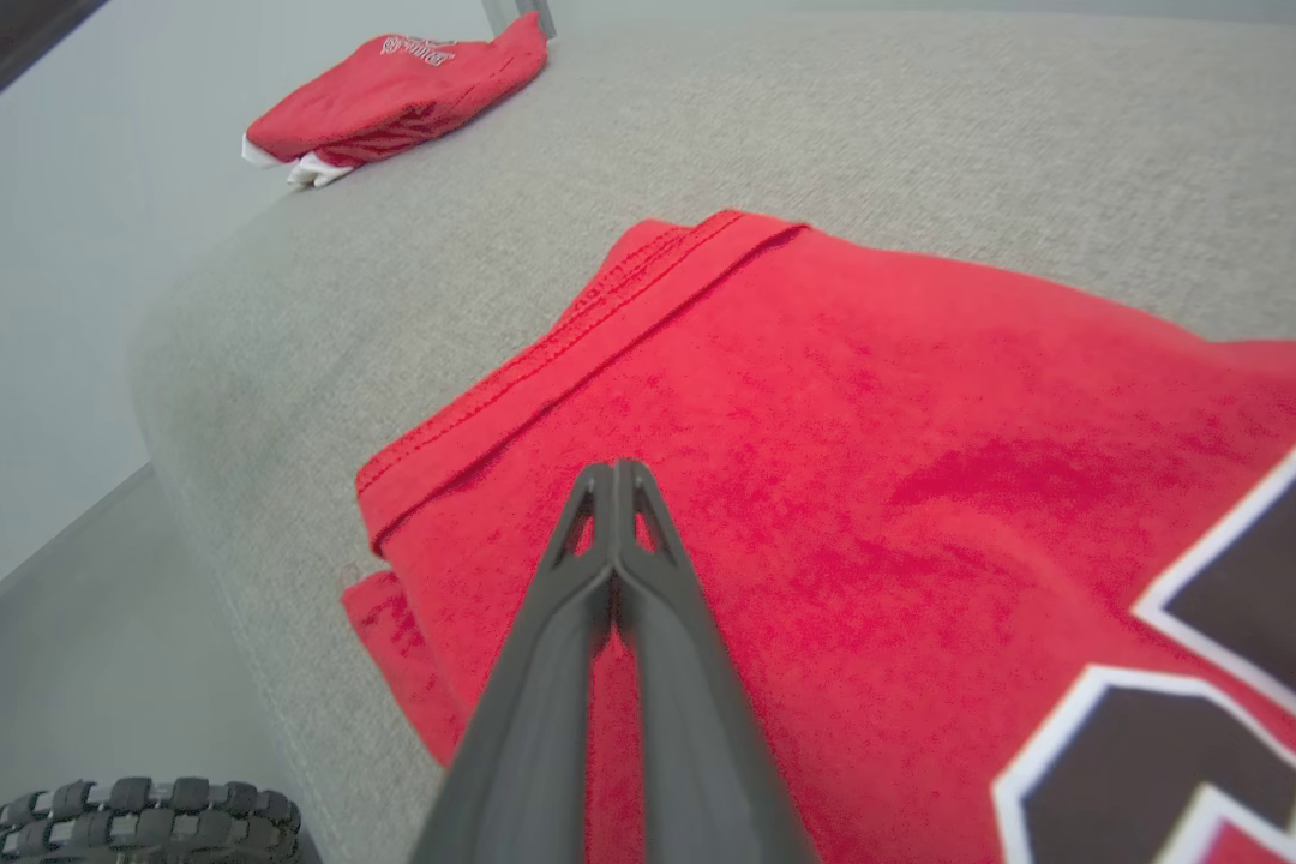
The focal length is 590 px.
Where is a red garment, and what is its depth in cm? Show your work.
Pixel: (414, 85)
Edge pixels: (258, 146), (543, 34)
Apparent size = sqrt((543 - 258)^2 + (146 - 34)^2) = 306 px
Real size: about 23.4 cm
Distance from the camera = focal length * real size / apparent size = 590 * 23.4 / 306 = 45.1 cm
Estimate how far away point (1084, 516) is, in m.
0.098
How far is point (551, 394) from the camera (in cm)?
14.1
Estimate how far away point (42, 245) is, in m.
0.644
